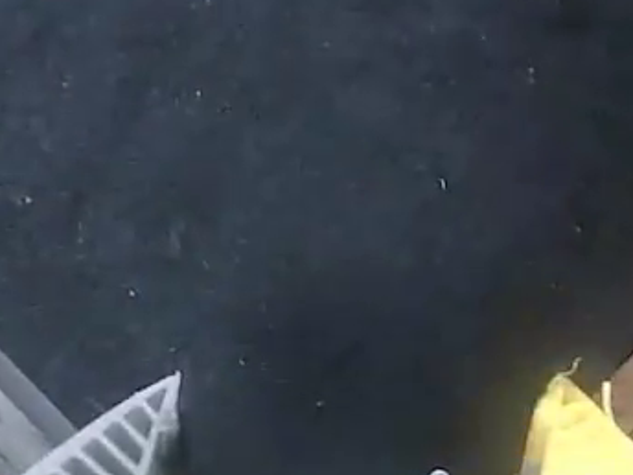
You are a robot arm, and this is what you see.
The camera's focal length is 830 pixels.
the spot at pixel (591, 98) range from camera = 14.9 centimetres
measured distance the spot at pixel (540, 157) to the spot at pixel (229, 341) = 6.4 centimetres
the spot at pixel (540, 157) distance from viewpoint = 15.0 centimetres
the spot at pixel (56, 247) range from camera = 13.9 centimetres
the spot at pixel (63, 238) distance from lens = 13.9 centimetres
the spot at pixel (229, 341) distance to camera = 14.8 centimetres
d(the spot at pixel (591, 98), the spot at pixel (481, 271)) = 3.5 centimetres
